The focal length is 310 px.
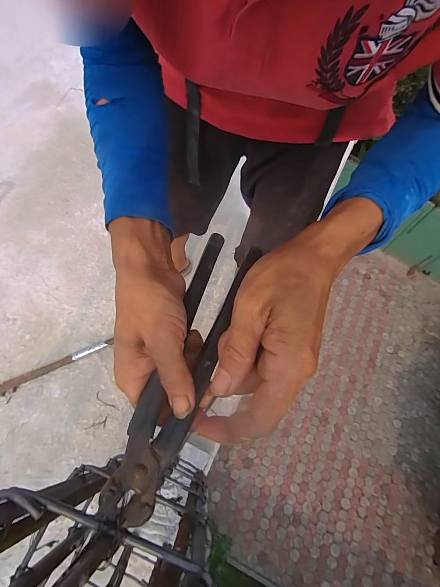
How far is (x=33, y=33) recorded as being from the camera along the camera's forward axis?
1588 mm

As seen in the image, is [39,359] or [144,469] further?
[39,359]

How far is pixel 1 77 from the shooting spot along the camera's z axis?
1530mm

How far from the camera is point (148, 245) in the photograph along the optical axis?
256 millimetres

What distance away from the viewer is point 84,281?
1116 millimetres

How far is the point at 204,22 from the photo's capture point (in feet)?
0.755

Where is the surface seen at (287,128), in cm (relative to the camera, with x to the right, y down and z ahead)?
(10.2, -24.9, 46.2)

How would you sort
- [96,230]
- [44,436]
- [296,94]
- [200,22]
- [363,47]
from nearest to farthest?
[363,47] → [200,22] → [296,94] → [44,436] → [96,230]

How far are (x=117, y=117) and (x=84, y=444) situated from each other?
3.106 feet

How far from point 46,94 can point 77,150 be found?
1.445 feet

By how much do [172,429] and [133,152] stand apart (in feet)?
0.810

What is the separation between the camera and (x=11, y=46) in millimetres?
1598

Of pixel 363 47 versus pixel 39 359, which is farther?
pixel 39 359

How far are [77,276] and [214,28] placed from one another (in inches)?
40.87

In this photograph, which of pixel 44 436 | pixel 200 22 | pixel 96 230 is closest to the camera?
pixel 200 22

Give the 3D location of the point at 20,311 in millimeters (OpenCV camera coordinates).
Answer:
(-696, 65, 1069)

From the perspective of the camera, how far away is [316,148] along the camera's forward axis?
0.481 meters

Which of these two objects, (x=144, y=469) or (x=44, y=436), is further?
(x=44, y=436)

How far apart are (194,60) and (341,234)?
8.23 inches

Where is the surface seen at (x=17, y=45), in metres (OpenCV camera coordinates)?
(-1.055, -1.291, 1.593)

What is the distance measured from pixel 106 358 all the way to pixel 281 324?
95.1 centimetres

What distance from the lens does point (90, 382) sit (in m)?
0.997

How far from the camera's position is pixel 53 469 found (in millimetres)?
906
